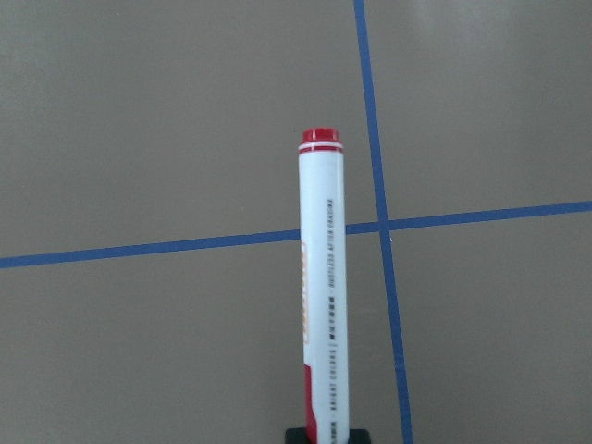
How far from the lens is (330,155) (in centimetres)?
14.2

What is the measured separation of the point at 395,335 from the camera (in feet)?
1.397

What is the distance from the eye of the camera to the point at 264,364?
1.387 ft

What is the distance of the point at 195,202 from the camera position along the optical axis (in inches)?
17.03

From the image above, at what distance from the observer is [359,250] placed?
431mm

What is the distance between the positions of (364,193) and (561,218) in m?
0.201

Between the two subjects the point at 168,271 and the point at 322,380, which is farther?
the point at 168,271

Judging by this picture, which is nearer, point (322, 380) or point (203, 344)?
point (322, 380)

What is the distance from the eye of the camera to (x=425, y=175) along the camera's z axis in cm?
43.7

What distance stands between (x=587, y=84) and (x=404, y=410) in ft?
1.260

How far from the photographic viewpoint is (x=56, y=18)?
443 millimetres

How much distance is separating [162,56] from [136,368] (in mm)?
315

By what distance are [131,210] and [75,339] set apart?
0.138 meters

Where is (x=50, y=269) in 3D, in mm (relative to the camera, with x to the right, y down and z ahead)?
(-244, 45, 426)

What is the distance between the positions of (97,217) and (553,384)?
0.483 meters

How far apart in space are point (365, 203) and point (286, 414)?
0.729ft

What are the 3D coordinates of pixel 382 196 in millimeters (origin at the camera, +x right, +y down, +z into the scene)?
(88, -28, 435)

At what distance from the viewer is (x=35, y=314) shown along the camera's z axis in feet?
1.387

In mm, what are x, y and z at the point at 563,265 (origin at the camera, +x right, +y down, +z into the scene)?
(270, 43, 432)

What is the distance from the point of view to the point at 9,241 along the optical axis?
427 millimetres
